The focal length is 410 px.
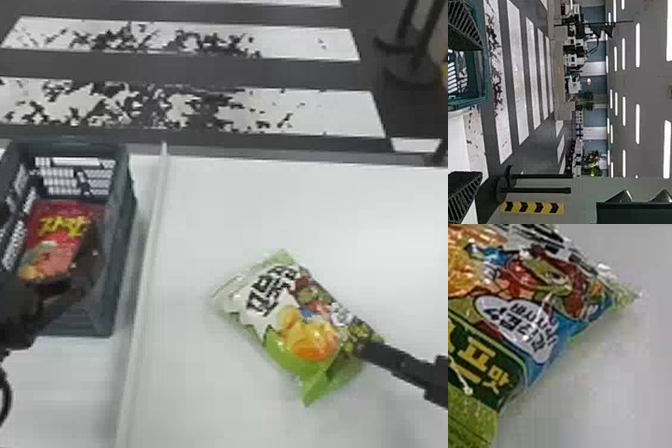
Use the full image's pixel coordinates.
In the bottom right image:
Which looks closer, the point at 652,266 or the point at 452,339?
the point at 452,339

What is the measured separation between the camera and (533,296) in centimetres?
24.8

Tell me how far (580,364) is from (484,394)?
4.74 inches

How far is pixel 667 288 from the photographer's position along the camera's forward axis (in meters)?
0.436

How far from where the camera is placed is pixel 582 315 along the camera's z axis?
277 mm

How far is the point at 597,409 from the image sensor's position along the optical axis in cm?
28.5

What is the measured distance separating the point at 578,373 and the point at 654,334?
10.2 centimetres

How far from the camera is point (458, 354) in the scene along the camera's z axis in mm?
207

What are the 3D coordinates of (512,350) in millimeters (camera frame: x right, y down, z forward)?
(-24, 8, 216)

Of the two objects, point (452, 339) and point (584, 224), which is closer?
point (452, 339)

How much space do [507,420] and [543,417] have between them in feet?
0.081

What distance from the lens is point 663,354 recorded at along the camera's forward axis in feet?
1.166

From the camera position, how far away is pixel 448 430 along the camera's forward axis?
20.4 centimetres

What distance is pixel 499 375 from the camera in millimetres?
209

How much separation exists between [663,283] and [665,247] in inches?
3.21

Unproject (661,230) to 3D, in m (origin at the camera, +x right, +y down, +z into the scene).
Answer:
(0.131, -0.134, 0.532)

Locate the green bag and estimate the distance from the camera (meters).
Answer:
(450, 324), 0.210 meters
